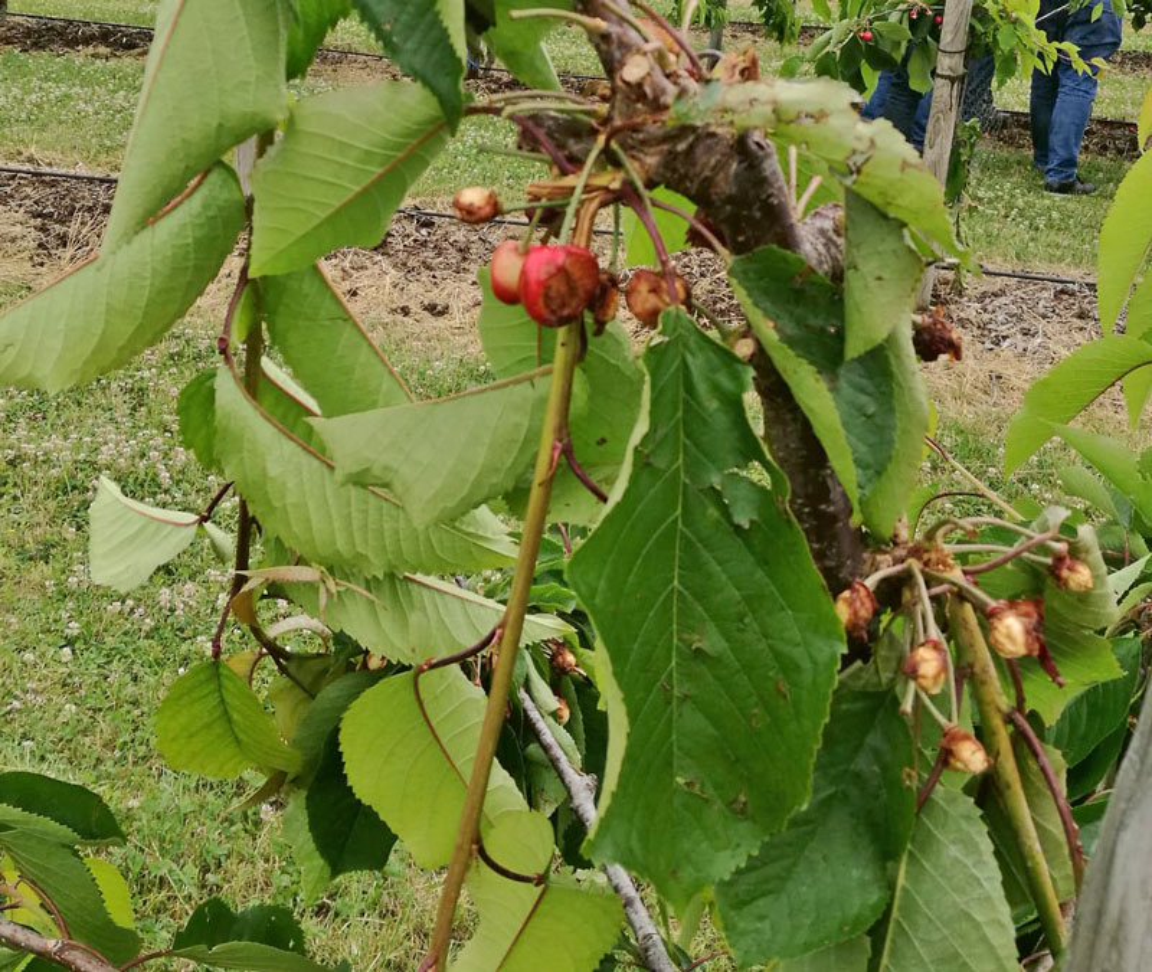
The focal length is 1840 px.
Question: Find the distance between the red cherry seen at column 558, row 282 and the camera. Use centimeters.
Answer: 46.2 cm.

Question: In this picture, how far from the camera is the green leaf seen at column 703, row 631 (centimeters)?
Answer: 47.4 cm.

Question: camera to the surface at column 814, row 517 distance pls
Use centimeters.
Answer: 53.3 cm.

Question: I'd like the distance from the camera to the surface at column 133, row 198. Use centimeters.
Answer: 47.0 cm.

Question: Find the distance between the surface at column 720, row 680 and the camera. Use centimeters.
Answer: 47.6 cm.

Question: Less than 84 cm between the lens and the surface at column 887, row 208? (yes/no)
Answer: Yes.

